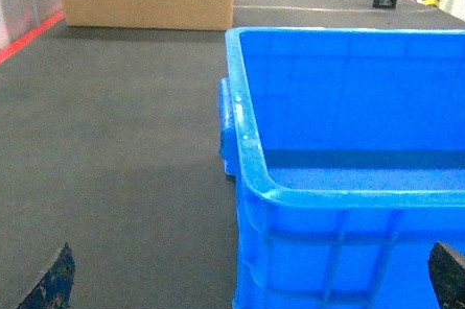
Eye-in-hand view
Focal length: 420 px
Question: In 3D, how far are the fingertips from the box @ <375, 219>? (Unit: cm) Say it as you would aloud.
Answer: fourteen centimetres

